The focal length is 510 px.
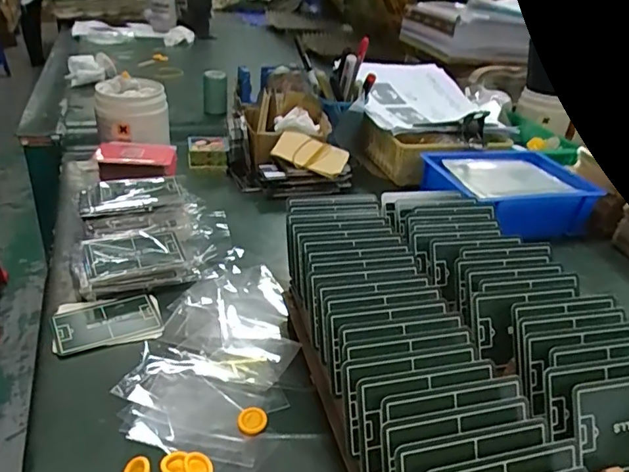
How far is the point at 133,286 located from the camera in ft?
1.555

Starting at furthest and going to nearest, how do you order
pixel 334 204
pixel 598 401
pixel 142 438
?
pixel 334 204 > pixel 142 438 > pixel 598 401

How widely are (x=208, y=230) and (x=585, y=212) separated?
0.463 metres

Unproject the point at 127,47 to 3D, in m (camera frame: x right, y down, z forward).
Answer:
(-0.444, -0.448, 1.212)

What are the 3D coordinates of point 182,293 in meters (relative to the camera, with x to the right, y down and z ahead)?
(-0.124, 0.054, 0.480)

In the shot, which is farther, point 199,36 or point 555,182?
point 199,36

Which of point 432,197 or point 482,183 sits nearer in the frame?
point 432,197

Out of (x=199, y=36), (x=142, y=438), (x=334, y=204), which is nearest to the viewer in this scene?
(x=142, y=438)

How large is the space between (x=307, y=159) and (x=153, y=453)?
17.13 inches

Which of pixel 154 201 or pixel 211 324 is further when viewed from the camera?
pixel 154 201

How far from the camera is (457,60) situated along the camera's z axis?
975 millimetres

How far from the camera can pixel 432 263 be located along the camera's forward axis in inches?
15.74

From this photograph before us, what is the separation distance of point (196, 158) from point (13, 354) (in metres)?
1.069

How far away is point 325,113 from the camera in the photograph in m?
0.756

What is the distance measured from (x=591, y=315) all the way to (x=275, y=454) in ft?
0.765

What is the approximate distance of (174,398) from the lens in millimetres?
377

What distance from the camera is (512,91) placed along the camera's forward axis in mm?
1026

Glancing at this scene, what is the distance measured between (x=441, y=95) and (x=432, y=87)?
3.4cm

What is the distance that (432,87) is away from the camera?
0.909 metres

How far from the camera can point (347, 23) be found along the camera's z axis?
1.534m

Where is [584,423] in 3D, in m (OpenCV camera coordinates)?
(0.147, 0.102, 0.277)

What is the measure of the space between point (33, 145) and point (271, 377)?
22.87 inches

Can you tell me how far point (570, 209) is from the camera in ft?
2.070
